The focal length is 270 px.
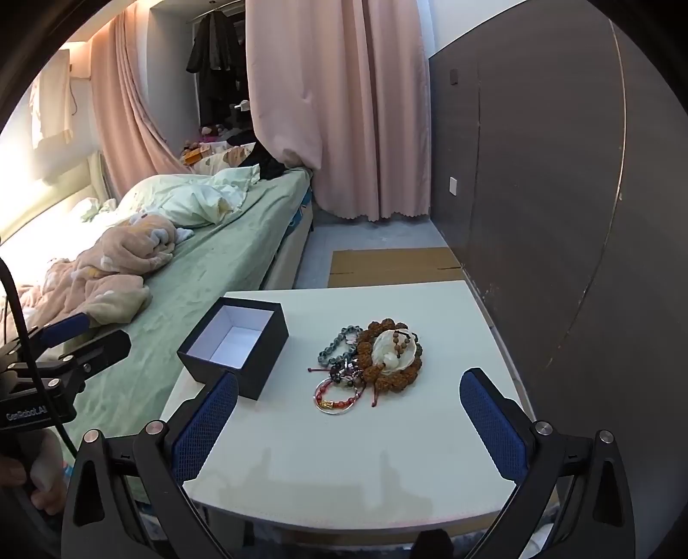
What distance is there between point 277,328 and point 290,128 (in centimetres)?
141.1

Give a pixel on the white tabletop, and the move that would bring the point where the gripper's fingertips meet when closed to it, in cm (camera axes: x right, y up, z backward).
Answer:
(344,465), offset (-0.4, -12.5, -8.8)

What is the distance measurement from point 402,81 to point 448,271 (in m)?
1.152

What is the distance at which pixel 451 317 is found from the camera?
363 millimetres

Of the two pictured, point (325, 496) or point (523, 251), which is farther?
point (523, 251)

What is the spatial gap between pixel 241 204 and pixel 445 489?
107.4cm

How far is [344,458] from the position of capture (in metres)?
0.223

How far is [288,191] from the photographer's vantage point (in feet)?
3.500

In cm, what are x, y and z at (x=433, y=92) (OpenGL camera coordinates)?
(52.6, 125.1, -120.8)

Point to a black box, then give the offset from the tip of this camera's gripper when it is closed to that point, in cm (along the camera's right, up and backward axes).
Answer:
(233, 348), offset (-16.3, -3.8, -21.9)

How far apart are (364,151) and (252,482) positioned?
1612 mm

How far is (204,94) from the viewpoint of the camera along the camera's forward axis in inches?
55.31

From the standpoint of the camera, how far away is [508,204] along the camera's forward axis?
2.441 ft

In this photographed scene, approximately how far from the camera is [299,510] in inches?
7.04

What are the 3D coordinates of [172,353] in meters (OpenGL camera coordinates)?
(-0.276, -0.090, -0.346)

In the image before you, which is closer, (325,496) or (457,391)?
(325,496)

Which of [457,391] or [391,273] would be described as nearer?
[457,391]

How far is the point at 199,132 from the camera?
1.924m

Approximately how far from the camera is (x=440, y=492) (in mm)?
181
